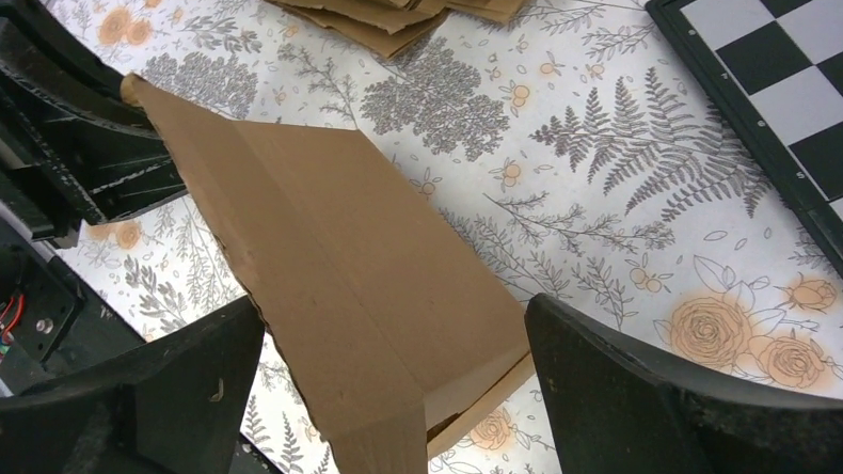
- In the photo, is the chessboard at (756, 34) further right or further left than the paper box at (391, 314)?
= right
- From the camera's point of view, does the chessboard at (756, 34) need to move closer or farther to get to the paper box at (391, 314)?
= closer
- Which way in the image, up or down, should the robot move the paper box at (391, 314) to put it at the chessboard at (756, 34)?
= up
